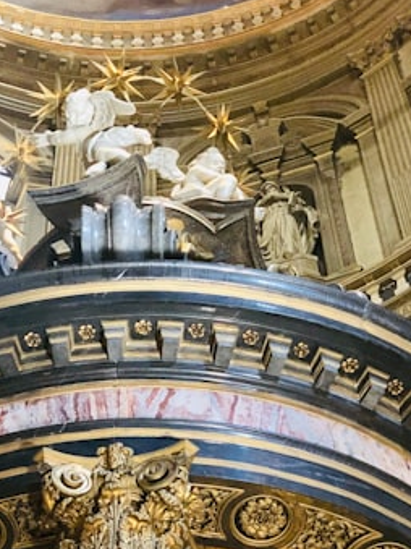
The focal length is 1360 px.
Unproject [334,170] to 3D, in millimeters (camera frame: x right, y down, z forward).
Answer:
(1515, -1219, 16183)

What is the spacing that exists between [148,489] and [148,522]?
178mm

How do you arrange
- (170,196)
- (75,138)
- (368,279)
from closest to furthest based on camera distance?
(170,196)
(75,138)
(368,279)

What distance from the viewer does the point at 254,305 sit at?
7085 millimetres

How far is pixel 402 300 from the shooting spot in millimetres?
12540

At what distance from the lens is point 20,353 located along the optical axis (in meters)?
7.10

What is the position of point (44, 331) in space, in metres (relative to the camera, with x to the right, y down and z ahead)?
(-0.84, 0.30, 7.07)

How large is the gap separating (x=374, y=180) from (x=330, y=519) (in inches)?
355

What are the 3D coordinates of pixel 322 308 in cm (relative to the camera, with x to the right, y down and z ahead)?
(62, 18, 717)

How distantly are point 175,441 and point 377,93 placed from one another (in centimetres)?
1033

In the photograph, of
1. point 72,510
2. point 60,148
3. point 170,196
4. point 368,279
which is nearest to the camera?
point 72,510

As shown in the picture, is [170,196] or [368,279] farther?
[368,279]

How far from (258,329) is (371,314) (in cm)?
61

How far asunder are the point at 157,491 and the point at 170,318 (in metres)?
1.04

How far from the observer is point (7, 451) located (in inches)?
267

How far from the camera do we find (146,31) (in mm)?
18913

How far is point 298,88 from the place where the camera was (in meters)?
17.5

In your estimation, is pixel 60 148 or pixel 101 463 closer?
pixel 101 463

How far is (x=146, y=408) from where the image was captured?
6931 millimetres

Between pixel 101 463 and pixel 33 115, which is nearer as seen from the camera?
pixel 101 463

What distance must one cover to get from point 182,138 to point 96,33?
2.20 meters

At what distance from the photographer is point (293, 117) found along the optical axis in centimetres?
1728

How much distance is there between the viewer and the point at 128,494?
643cm
